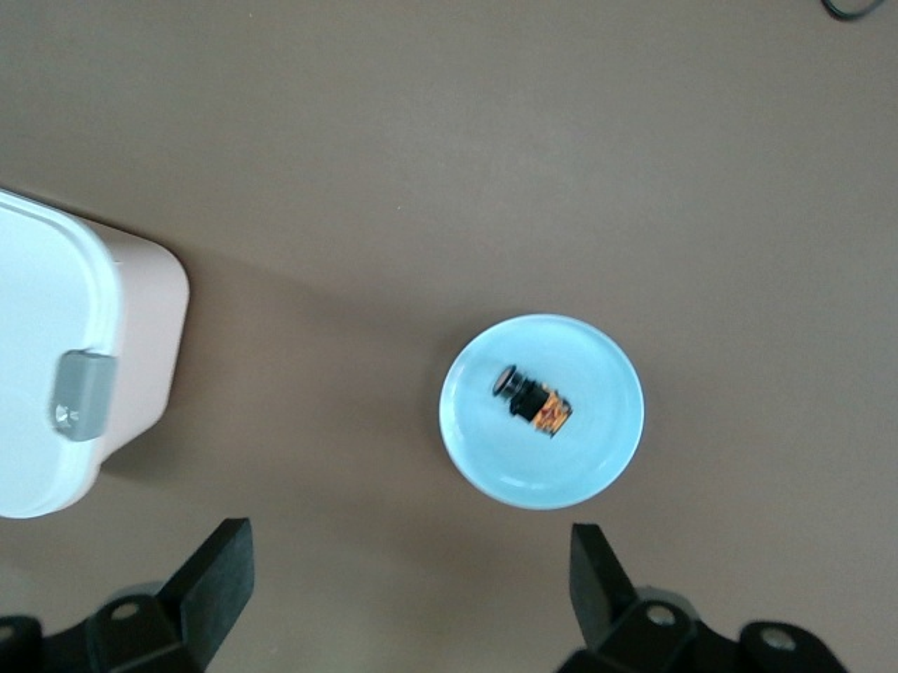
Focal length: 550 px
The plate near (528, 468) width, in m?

Close to 0.185 metres.

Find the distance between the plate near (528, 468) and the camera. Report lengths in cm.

The depth is 51.6 centimetres.

